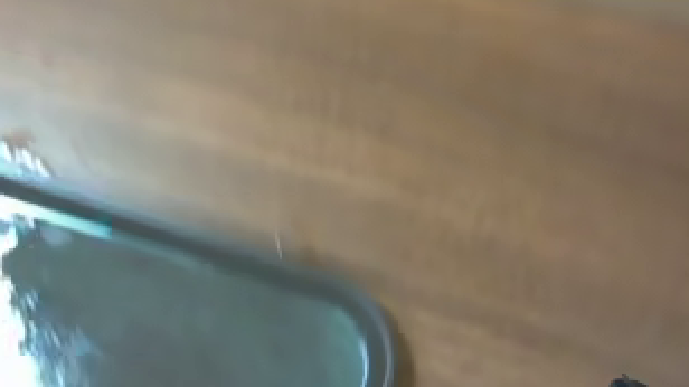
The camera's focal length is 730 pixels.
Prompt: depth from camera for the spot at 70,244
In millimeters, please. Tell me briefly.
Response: Close to 423 mm.

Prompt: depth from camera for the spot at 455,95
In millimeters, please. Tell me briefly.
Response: Close to 472 mm.

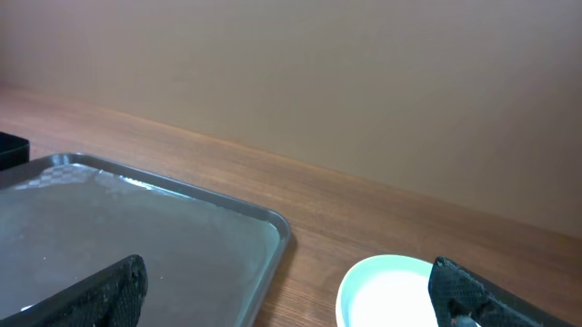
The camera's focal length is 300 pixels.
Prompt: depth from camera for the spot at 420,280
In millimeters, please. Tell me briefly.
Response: Close to 351 mm.

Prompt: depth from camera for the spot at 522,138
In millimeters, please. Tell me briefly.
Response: Close to 511 mm.

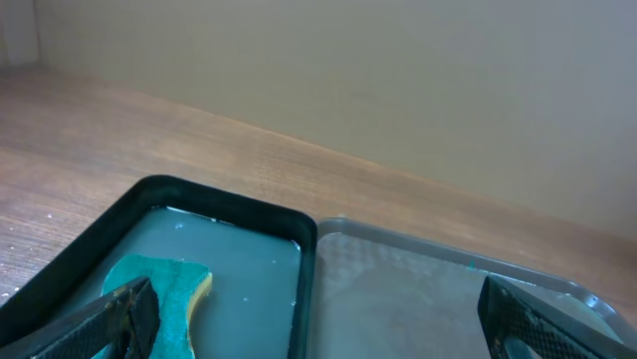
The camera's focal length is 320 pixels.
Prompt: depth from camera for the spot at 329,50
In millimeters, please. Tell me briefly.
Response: Close to 529 mm.

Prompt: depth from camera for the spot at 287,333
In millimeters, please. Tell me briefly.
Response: Close to 262 mm.

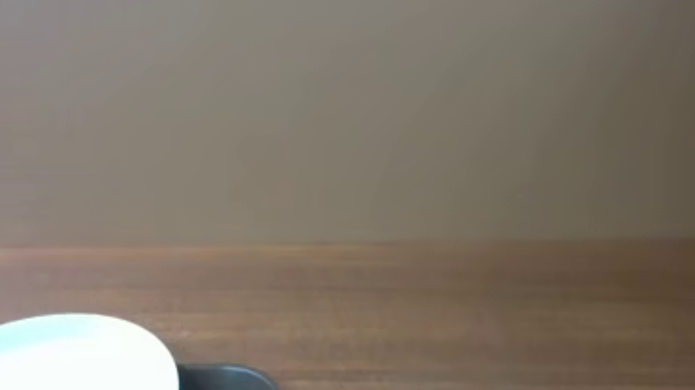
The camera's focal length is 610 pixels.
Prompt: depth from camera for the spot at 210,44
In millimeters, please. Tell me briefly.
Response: Close to 563 mm.

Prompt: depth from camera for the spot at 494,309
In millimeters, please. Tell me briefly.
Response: Close to 496 mm.

